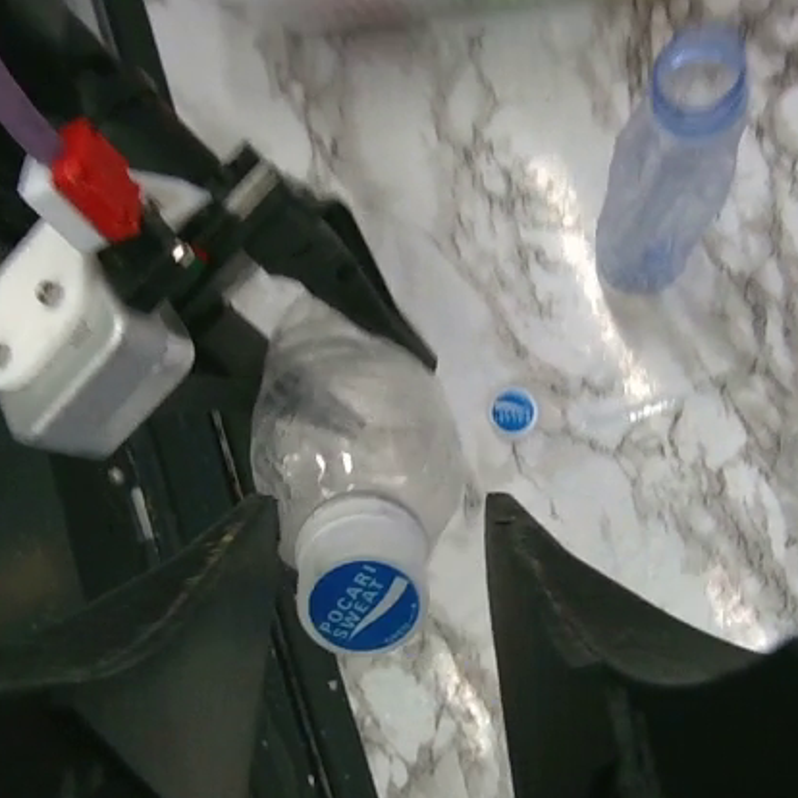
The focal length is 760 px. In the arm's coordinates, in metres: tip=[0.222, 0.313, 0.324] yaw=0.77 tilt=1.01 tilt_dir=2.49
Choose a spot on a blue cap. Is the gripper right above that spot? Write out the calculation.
Blue cap: at (363, 604)
Where the gripper would land: (408, 509)
Gap right in the picture ~ -0.008 m
Gap up in the picture ~ -0.020 m
Picture right, in the arm's axes = (cos(yaw), sin(yaw)) = (cos(0.77), sin(0.77)) = (0.718, 0.696)
Picture up, in the arm's axes = (-sin(yaw), cos(yaw)) = (-0.696, 0.718)
Move = gap right * picture right + gap up * picture up = -0.008 * (0.718, 0.696) + (-0.020) * (-0.696, 0.718) = (0.008, -0.020) m
Goal = tip + move = (0.222, 0.313) + (0.008, -0.020) = (0.230, 0.293) m
Length of the move = sqrt(0.008**2 + (-0.020)**2) = 0.022 m
Lined up (within 0.02 m)? 0.022 >= 0.02, so no
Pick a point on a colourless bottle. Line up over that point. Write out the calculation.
Colourless bottle: at (353, 436)
Where the gripper would land: (408, 509)
Gap right in the picture ~ -0.017 m
Gap up in the picture ~ 0.018 m
Picture right, in the arm's axes = (cos(yaw), sin(yaw)) = (cos(0.77), sin(0.77)) = (0.718, 0.696)
Picture up, in the arm's axes = (-sin(yaw), cos(yaw)) = (-0.696, 0.718)
Move = gap right * picture right + gap up * picture up = -0.017 * (0.718, 0.696) + 0.018 * (-0.696, 0.718) = (-0.025, 0.001) m
Goal = tip + move = (0.222, 0.313) + (-0.025, 0.001) = (0.197, 0.314) m
Length of the move = sqrt((-0.025)**2 + 0.001**2) = 0.025 m
Lined up already (within 0.02 m)? 0.025 >= 0.02, so no
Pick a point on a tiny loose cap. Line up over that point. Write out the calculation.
Tiny loose cap: at (513, 409)
Where the gripper would land: (408, 509)
Gap right in the picture ~ -0.003 m
Gap up in the picture ~ 0.056 m
Picture right, in the arm's axes = (cos(yaw), sin(yaw)) = (cos(0.77), sin(0.77)) = (0.718, 0.696)
Picture up, in the arm's axes = (-sin(yaw), cos(yaw)) = (-0.696, 0.718)
Move = gap right * picture right + gap up * picture up = -0.003 * (0.718, 0.696) + 0.056 * (-0.696, 0.718) = (-0.041, 0.038) m
Goal = tip + move = (0.222, 0.313) + (-0.041, 0.038) = (0.181, 0.351) m
Length of the move = sqrt((-0.041)**2 + 0.038**2) = 0.056 m
Lined up already (within 0.02 m)? 0.056 >= 0.02, so no
